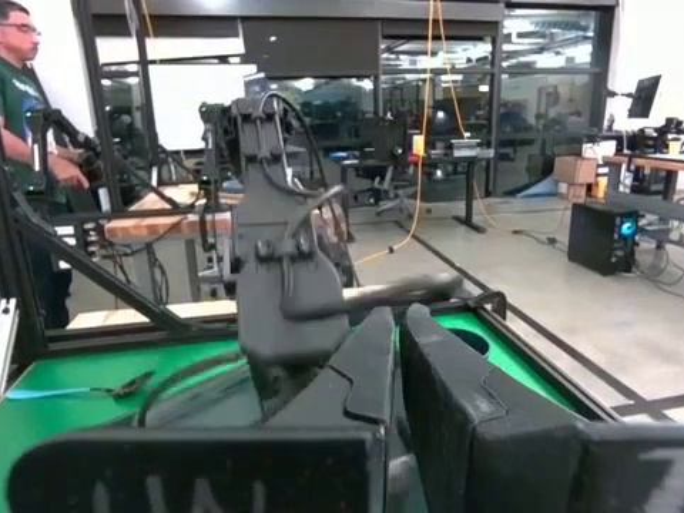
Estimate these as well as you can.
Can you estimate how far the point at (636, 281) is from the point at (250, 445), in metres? 3.59m
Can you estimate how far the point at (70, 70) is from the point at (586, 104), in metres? 4.79m
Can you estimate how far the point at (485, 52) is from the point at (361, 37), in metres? 1.25m
